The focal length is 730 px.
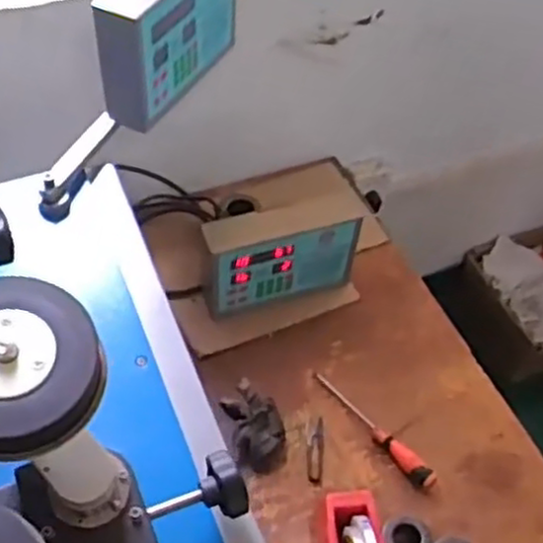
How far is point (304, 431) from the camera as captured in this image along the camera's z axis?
995mm

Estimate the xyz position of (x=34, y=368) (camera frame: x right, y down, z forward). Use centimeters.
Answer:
(-17.7, 7.2, 53.2)

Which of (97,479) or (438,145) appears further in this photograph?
(438,145)

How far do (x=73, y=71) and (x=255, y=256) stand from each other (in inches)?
13.64

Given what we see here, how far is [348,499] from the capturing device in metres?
0.864

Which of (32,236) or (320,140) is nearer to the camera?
(32,236)

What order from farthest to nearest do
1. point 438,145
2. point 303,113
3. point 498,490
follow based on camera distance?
point 438,145, point 303,113, point 498,490

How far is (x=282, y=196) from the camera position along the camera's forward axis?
3.844 feet

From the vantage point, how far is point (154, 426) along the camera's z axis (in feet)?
2.483

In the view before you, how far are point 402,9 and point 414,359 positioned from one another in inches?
21.59

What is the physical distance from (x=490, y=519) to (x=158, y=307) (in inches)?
20.26

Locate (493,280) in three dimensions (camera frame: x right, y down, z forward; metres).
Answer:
(0.535, 0.024, 1.769)

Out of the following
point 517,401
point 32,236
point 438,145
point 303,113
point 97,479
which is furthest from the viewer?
point 517,401

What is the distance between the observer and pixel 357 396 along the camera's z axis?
3.413ft

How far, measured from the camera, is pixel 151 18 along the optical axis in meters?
0.805

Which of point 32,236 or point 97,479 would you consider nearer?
point 97,479

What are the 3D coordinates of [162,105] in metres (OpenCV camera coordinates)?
(-0.133, -0.201, 0.898)

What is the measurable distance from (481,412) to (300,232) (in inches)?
14.06

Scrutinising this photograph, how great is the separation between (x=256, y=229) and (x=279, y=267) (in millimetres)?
70

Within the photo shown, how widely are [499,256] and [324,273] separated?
844 mm

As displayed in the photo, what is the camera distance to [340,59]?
1188mm

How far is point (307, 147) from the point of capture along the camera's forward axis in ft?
4.229

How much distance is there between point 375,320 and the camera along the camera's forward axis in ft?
3.675
